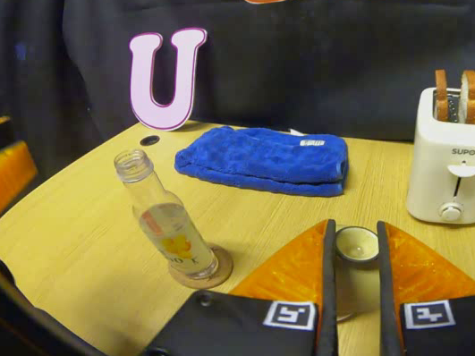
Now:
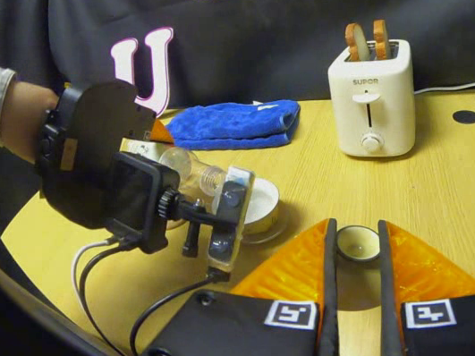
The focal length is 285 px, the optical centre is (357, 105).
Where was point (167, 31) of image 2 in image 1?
[200, 33]
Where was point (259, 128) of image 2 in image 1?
[310, 173]
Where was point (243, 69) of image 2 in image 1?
[285, 91]
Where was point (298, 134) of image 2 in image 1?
[350, 183]
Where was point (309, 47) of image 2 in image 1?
[368, 81]
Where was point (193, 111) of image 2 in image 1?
[222, 133]
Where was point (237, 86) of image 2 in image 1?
[273, 109]
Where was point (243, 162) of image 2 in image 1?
[289, 210]
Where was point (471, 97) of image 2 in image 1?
out of view
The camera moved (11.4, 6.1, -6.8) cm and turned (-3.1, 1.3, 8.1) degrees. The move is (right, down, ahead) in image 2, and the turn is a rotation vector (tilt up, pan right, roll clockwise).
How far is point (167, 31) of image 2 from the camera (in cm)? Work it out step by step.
Match in image 1: (200, 33)
Lens distortion: too large to triangulate
Depth by eye ≈ 64.5 cm
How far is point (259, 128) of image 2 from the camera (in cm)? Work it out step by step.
Match in image 1: (310, 173)
Lens distortion: too large to triangulate
Depth by eye ≈ 51.1 cm
